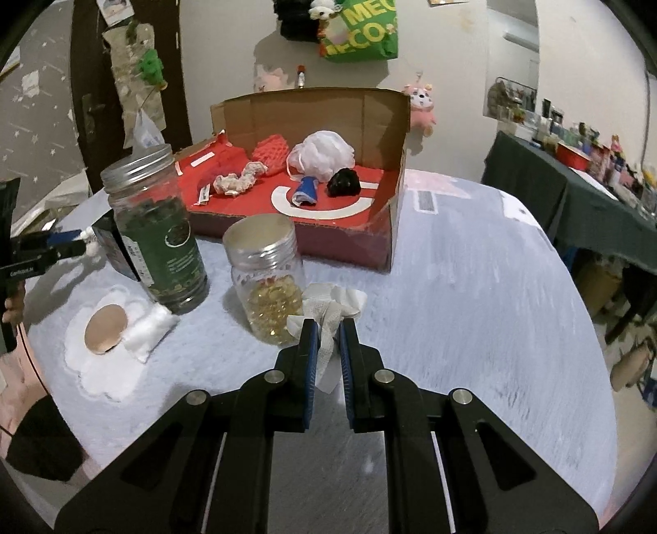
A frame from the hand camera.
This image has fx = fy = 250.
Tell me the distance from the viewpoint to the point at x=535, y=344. 14 centimetres
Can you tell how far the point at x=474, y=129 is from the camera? 96 centimetres
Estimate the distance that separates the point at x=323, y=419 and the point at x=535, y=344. 17 centimetres
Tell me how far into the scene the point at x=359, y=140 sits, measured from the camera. 38 centimetres
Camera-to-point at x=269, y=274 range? 13 centimetres
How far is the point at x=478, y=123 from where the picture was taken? 93 centimetres
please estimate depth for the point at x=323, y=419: 12 centimetres
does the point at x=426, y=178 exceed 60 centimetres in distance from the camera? nope
